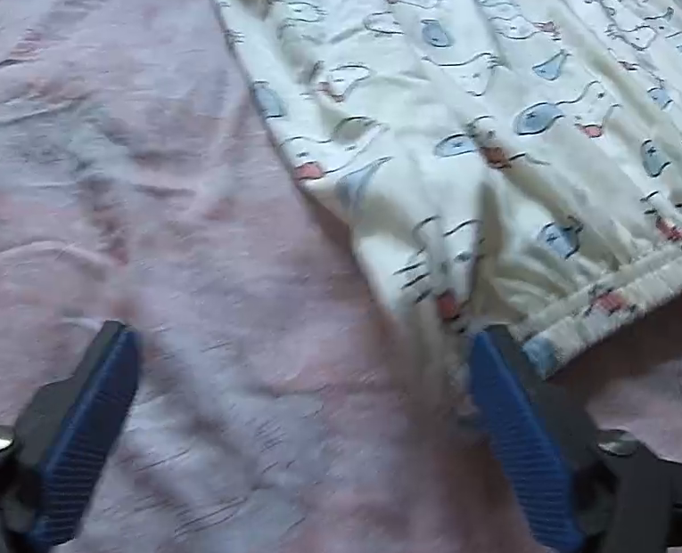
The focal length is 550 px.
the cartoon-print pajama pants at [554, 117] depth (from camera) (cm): 22
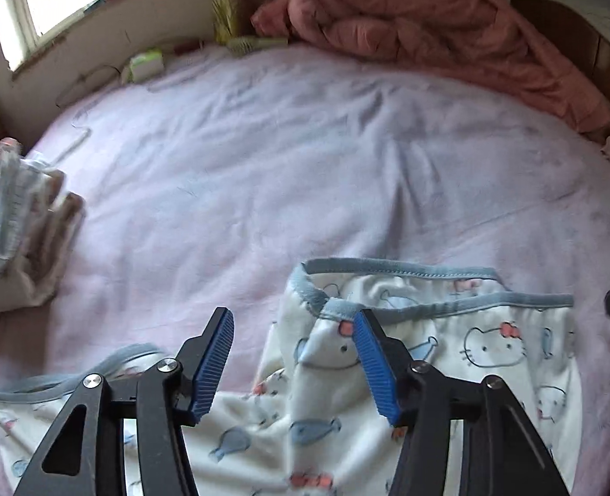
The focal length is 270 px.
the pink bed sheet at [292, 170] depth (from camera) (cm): 26
